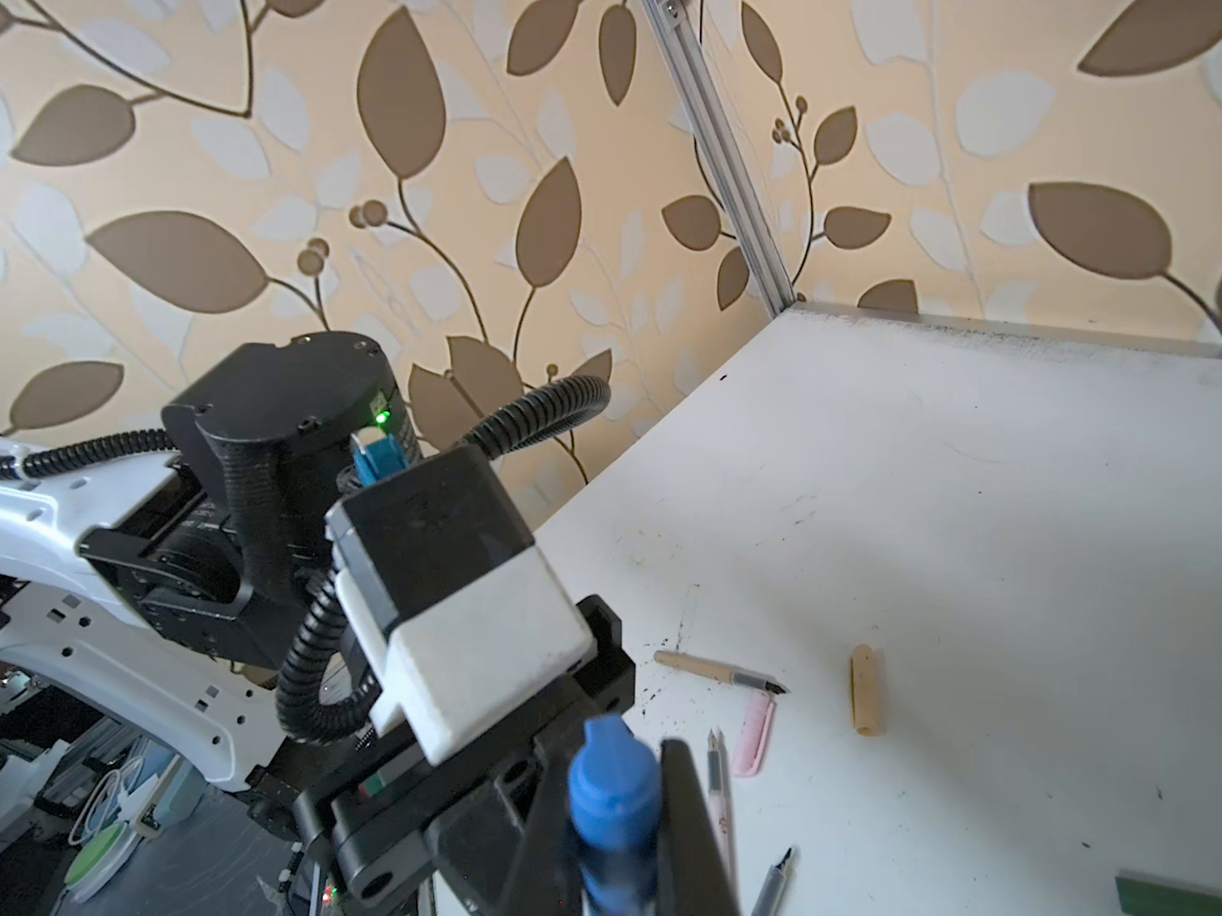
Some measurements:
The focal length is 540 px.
Distance to the camera of the blue pen cap seen at (614, 777), compared with the green pen seen at (770, 892): closer.
Toward the tan pen seen at (684, 662), the green pen seen at (770, 892) must move in the image in this vertical direction: up.
Pushing the tan pen seen at (684, 662) to the blue pen cap seen at (614, 777) moves it, in depth from the camera, closer
